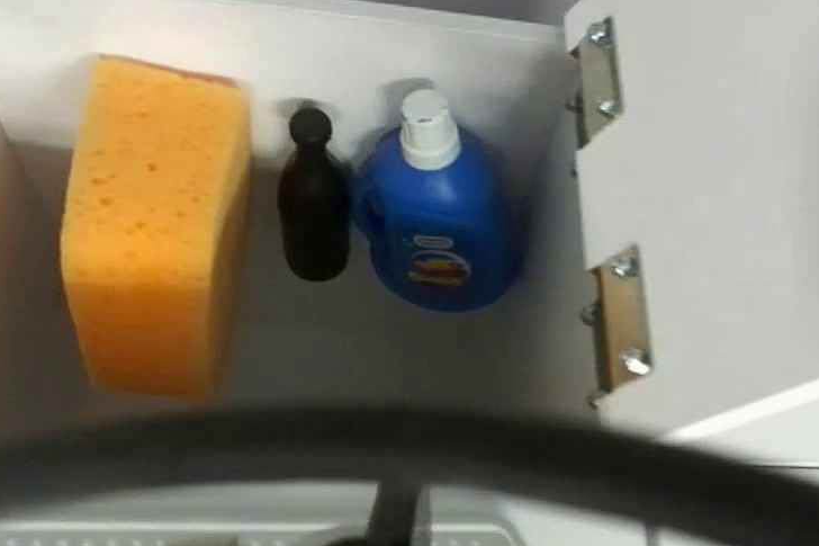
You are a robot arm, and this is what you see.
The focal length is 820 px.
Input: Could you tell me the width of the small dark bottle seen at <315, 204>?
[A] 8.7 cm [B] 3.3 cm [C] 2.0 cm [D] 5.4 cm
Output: B
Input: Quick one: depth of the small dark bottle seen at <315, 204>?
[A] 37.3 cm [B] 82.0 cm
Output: A
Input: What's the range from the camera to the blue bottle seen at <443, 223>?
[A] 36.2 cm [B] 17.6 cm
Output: A
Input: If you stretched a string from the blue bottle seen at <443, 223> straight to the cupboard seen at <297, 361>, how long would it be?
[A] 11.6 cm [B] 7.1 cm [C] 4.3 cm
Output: A
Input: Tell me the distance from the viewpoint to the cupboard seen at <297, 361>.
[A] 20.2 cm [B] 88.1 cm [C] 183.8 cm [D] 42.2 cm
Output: D
